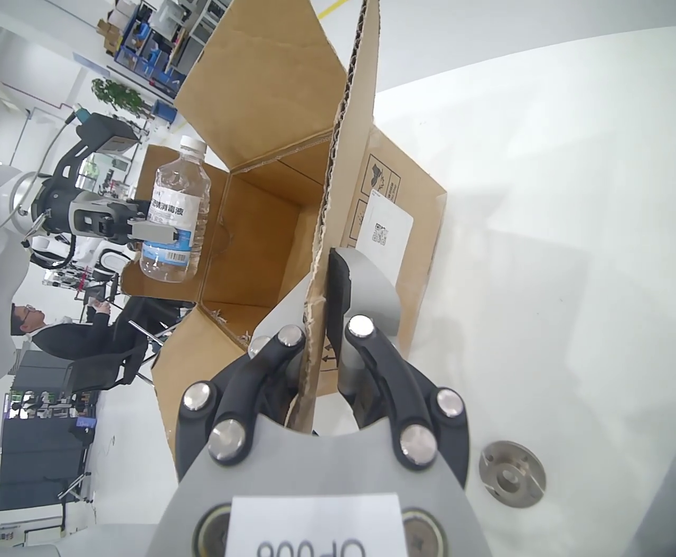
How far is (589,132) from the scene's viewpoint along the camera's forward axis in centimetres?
23.6

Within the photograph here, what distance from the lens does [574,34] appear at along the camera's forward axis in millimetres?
757

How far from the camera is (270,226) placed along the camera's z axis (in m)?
0.455

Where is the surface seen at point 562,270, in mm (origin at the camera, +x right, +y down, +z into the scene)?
(225, 1, 233)

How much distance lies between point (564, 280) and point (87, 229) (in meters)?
0.512

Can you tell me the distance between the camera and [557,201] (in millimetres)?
247

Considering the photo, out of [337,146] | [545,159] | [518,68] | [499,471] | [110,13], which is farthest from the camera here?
[110,13]

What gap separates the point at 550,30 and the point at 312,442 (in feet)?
4.748

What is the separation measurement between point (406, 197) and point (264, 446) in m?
0.199

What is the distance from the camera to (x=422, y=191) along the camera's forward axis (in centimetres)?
22.4

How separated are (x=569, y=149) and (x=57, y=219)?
572 mm

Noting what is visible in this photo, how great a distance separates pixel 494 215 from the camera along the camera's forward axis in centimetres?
28.7

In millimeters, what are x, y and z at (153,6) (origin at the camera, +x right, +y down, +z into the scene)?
(-2930, -4342, 3706)

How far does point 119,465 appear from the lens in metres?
2.876

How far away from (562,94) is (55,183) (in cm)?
59.8

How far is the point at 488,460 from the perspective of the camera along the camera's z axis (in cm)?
23.3

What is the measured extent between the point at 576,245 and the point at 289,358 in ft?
0.969

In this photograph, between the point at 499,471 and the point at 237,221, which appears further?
the point at 237,221

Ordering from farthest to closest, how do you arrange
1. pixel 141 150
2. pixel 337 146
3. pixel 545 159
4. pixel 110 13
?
1. pixel 141 150
2. pixel 110 13
3. pixel 545 159
4. pixel 337 146

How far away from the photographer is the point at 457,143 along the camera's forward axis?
1.115 ft

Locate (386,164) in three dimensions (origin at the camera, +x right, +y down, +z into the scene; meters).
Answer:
(0.040, -0.076, 0.183)

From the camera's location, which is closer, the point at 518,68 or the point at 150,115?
the point at 518,68

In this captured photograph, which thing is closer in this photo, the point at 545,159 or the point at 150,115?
the point at 545,159
